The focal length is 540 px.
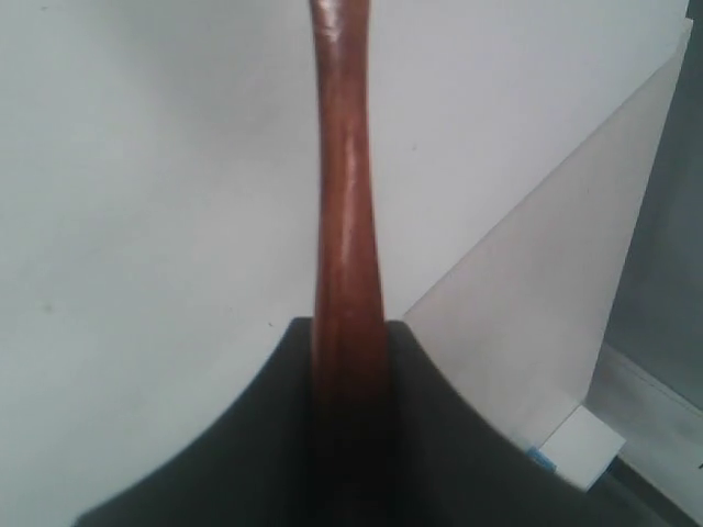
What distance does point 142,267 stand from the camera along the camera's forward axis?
266mm

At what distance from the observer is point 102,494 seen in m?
0.326

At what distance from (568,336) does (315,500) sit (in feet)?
2.777

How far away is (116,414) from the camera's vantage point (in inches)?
11.92

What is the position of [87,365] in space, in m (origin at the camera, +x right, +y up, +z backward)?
(-0.131, -0.063, -0.273)

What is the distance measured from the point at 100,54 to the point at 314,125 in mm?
117

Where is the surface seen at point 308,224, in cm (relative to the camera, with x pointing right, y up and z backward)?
(-2.6, 0.9, -33.1)

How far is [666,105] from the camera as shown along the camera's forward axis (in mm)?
652

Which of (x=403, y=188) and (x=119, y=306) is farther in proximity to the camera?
(x=403, y=188)

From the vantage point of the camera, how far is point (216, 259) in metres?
0.296

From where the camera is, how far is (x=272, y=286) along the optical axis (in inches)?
13.24

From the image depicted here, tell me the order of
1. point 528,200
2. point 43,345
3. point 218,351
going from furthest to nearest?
1. point 528,200
2. point 218,351
3. point 43,345

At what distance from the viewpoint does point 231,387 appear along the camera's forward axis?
356 millimetres

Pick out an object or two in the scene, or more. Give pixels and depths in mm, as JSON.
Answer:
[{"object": "reddish-brown spoon handle", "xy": [343, 187], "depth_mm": 99}]

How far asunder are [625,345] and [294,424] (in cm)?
128.6

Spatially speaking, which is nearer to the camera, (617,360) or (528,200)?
(528,200)

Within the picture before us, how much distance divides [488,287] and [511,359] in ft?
0.678

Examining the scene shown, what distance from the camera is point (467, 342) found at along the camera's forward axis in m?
0.593
